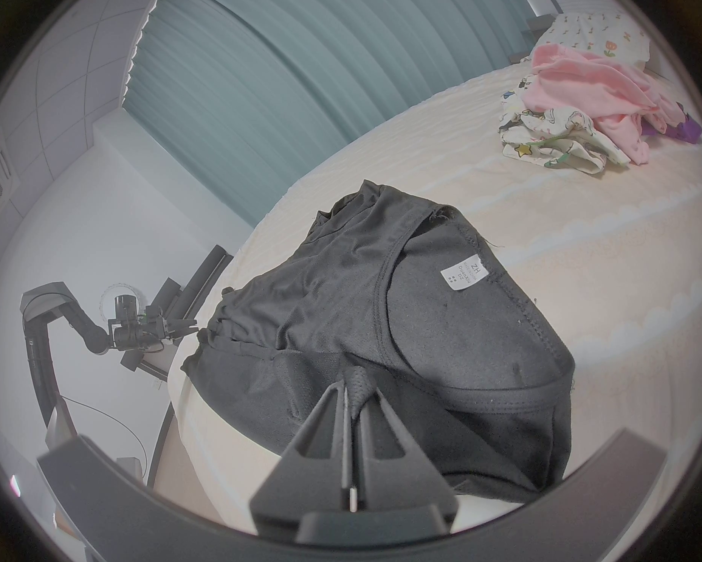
Of the surface at <492, 305> and the surface at <194, 231>, the one farther from the camera is the surface at <194, 231>.
The estimated depth of the surface at <203, 269> from the camera is 170.0 cm.
The difference in camera distance, the surface at <374, 116> minus the surface at <522, 296>, is 97.0 cm.
Measured in 3D, the distance from the surface at <386, 330> to the surface at <203, 269> is 218.3 cm.
From the look of it, the surface at <306, 371> is 14.0 cm from the camera.
Between the surface at <306, 371> and the surface at <492, 305>, the distance is 13.8 cm.
In camera coordinates, the surface at <386, 330> has a depth of 14.4 cm.
